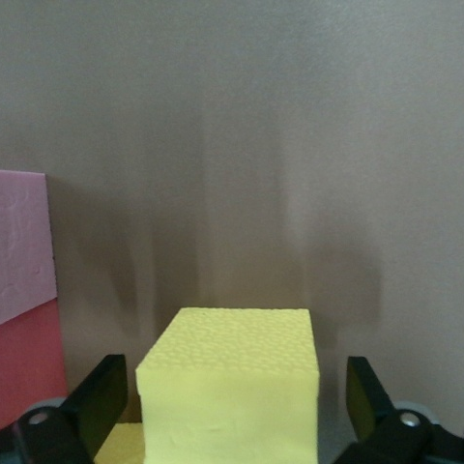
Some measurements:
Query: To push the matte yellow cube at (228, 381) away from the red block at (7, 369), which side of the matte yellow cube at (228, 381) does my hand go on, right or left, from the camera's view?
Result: left
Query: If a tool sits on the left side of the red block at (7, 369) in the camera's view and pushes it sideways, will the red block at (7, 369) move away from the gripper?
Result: no
